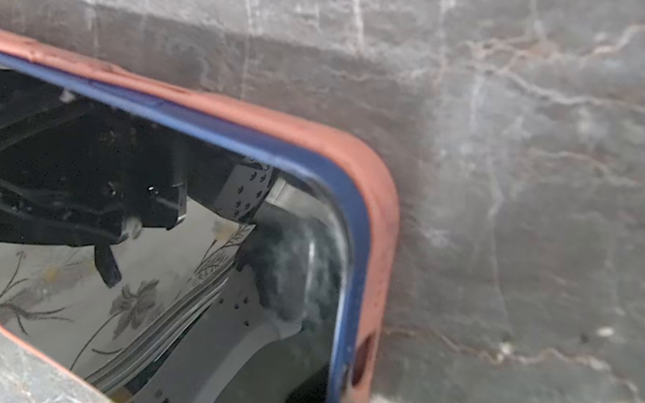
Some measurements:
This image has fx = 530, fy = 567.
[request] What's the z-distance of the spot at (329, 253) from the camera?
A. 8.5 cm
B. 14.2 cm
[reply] A
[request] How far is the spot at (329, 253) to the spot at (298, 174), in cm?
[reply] 1.3 cm
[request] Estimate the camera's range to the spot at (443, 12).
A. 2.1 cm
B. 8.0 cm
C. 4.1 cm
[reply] B
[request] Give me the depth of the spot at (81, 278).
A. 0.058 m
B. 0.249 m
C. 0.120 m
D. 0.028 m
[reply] C
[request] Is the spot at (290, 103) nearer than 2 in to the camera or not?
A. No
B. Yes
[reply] A
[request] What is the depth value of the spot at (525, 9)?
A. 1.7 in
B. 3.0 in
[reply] B
